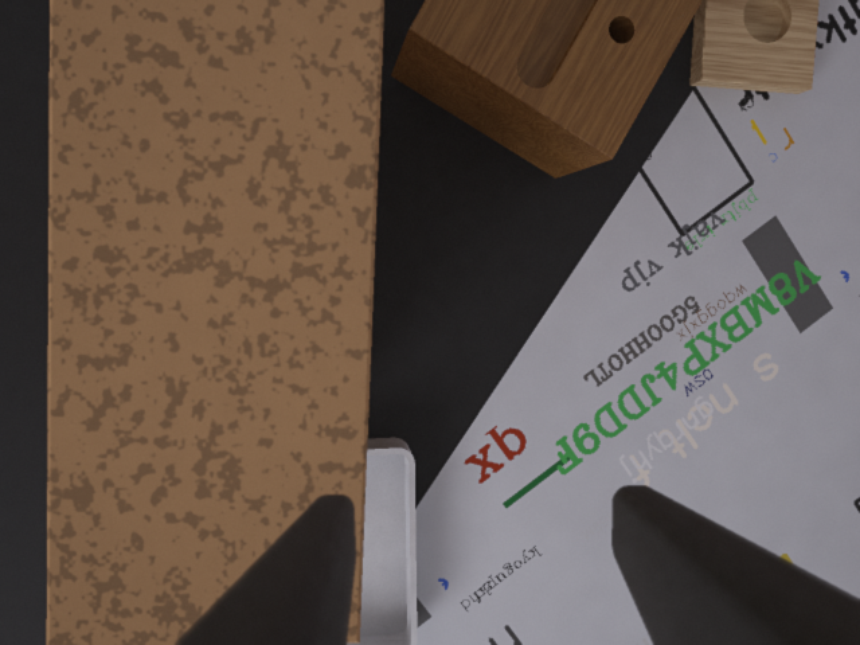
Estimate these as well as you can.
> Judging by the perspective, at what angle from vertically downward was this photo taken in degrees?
9 degrees
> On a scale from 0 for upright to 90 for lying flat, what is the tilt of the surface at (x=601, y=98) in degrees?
90 degrees
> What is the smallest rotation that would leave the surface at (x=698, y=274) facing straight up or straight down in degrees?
0 degrees
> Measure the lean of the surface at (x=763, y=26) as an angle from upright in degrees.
90 degrees
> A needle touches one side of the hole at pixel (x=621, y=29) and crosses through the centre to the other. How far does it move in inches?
0.4 in
